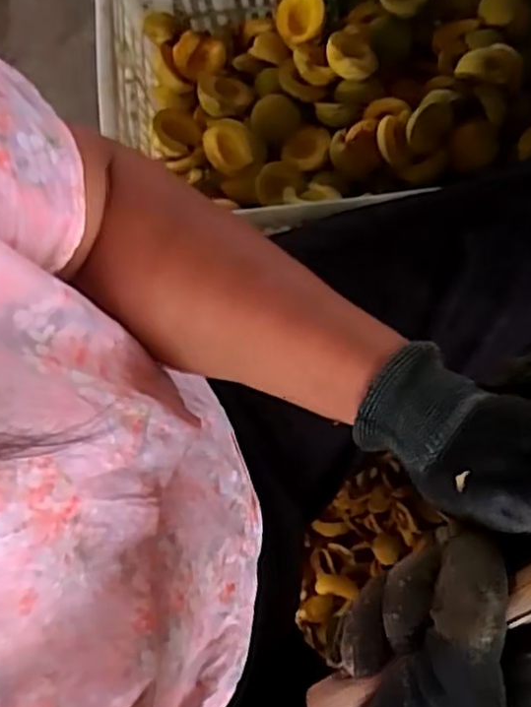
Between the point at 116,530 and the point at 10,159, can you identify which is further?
the point at 116,530

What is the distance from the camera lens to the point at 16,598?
0.843ft

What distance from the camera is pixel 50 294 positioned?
0.918 ft

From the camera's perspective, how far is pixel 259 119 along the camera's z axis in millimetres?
782

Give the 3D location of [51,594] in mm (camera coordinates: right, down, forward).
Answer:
(-77, 88, 274)

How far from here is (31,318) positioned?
0.275m

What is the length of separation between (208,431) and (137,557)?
95 mm

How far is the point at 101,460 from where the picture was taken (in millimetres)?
292

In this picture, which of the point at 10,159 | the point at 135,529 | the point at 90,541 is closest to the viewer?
the point at 10,159

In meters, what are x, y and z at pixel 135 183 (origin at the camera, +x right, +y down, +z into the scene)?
(-0.061, -0.083, 0.344)

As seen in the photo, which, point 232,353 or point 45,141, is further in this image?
point 232,353

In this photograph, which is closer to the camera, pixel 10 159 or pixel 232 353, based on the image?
pixel 10 159

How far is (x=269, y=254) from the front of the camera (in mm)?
332

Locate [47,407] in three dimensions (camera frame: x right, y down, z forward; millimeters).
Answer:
(-78, 19, 268)

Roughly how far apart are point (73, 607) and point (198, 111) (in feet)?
2.257

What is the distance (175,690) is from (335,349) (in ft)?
0.641

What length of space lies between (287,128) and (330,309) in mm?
511

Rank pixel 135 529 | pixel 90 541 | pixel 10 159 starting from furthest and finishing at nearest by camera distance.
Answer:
pixel 135 529 > pixel 90 541 > pixel 10 159

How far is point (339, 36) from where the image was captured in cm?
74.8

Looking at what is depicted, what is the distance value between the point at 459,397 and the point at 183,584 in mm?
180

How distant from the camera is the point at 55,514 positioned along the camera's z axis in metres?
0.266

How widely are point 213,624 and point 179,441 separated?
118mm

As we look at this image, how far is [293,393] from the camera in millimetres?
337
